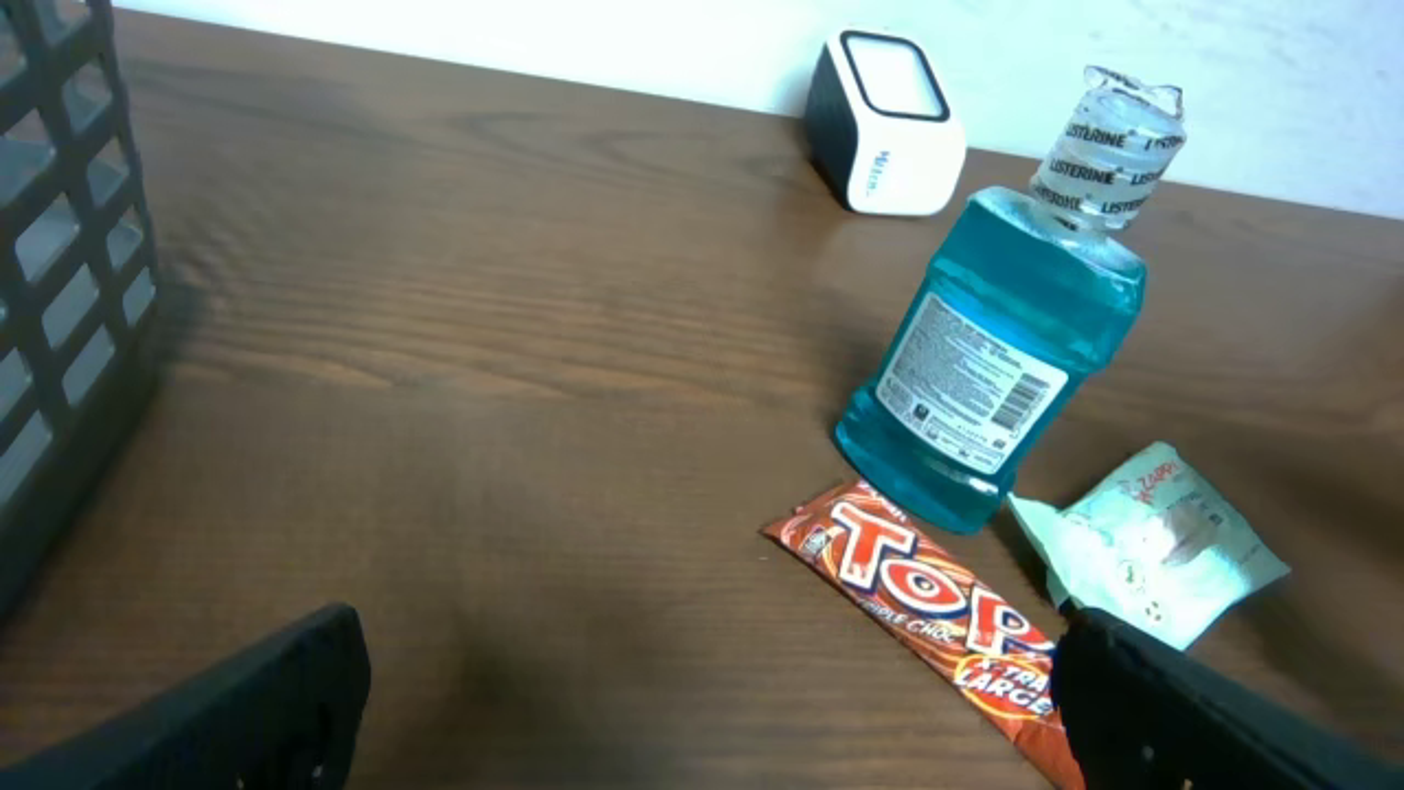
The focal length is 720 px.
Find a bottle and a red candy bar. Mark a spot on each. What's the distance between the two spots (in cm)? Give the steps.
Bottle: at (1025, 306), depth ≈ 24.1 cm
Red candy bar: at (845, 534), depth ≈ 27.3 cm
Offset in the image plane ≈ 10.0 cm
Depth offset = 27.3 − 24.1 = 3.2 cm
Straight-line distance = √(offset in the image plane² + depth offset²) = √(10.0² + 3.2²) = 10.5 cm
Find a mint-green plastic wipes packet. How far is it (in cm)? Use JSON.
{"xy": [1152, 549], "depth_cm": 29.0}
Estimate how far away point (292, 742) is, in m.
0.084
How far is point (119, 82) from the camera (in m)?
0.202
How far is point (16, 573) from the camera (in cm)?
20.1
